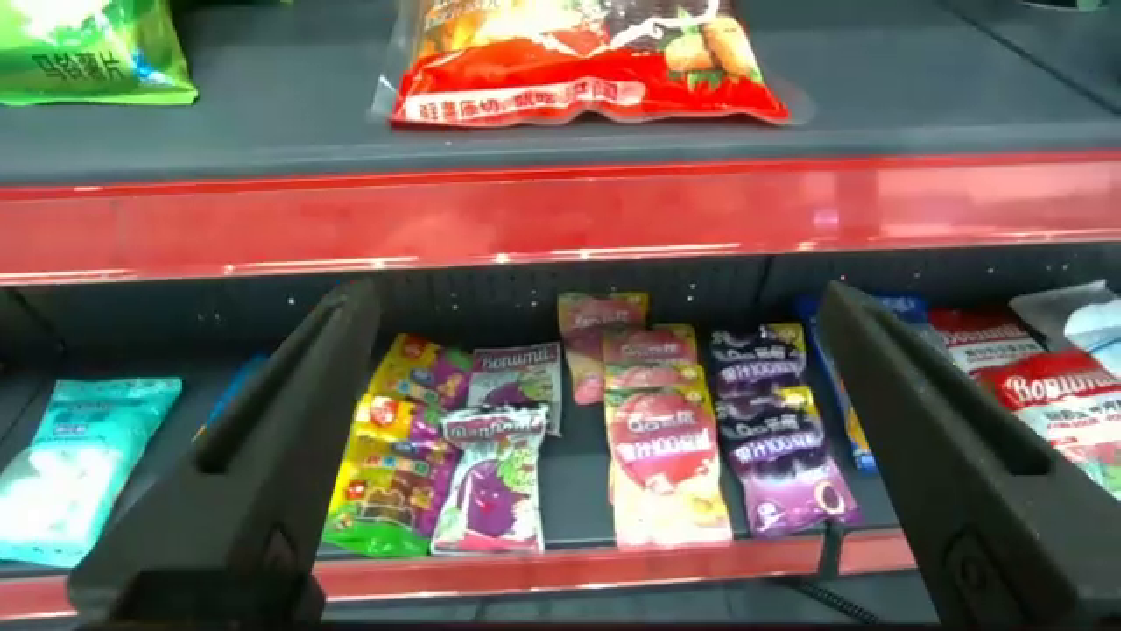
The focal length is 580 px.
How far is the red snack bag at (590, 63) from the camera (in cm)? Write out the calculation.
Physical span ≈ 15.1 cm
Opposite edges: (412, 63), (757, 63)
Span in pixels = 757 − 412 = 345 px
Distance = focal length × physical span / span in pixels = 580 × 15.1 / 345 = 25.4 cm
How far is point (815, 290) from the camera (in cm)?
70.1
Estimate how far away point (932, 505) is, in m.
0.090
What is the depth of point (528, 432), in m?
0.583
